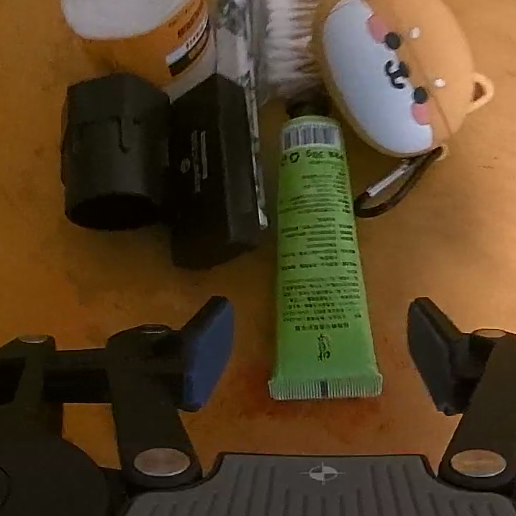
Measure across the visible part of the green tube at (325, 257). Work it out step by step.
Actual size: about 9.9 cm
Endpoints: (325, 118), (325, 398)
Size in the image = 398 - 118 = 280 px
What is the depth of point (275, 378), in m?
0.17
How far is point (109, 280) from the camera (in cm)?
19.4
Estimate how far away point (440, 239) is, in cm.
20.3
